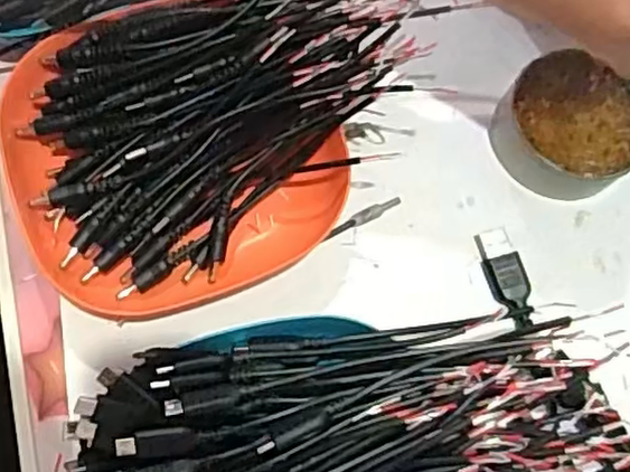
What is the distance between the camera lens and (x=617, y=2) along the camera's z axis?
0.25 meters

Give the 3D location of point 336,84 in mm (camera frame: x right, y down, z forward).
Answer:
(9, -65, 303)

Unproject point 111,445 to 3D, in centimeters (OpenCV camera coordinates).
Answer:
(-7.2, 7.4, 25.2)

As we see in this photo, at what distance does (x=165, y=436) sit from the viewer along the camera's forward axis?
0.827 ft

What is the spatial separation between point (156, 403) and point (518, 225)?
18.3cm

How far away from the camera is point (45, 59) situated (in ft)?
1.02

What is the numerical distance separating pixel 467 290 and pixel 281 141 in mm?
106

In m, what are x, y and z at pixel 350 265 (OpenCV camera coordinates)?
(0.015, 0.013, 0.327)

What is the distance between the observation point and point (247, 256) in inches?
12.62

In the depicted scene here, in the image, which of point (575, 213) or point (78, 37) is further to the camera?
point (575, 213)

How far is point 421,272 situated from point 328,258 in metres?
0.04

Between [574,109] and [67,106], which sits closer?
[67,106]

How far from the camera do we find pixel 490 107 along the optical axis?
14.05 inches

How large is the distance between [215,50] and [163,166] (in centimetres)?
5.5

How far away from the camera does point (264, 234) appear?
0.32 metres

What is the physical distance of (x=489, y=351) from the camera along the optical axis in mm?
271

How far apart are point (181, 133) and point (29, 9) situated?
0.352ft

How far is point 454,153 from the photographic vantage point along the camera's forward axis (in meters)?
0.35

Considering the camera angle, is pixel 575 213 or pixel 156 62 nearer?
pixel 156 62

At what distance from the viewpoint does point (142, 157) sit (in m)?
0.30

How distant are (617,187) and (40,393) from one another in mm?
276
